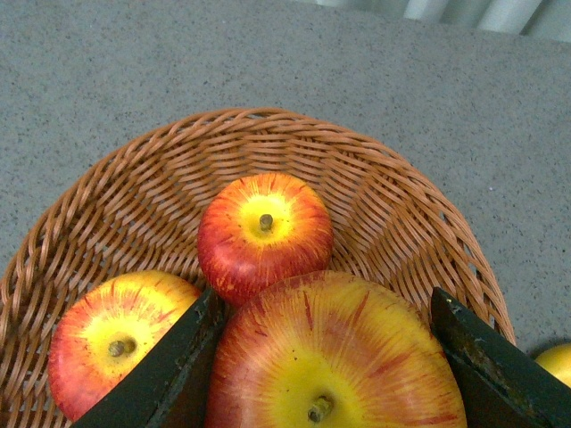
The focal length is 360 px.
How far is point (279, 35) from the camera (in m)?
0.348
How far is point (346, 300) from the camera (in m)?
0.081
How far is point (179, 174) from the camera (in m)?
0.219
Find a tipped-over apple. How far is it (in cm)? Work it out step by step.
Pixel: (264, 229)
Edge pixels: (198, 260), (323, 205)
Size in the image = √((323 - 198)² + (260 - 205)²) = 137 px
Physical size ≈ 6.6 cm
Distance = focal length × physical size / size in the image = 360 × 6.6 / 137 = 17.3 cm
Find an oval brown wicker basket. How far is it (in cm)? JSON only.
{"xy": [129, 216], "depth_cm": 20.9}
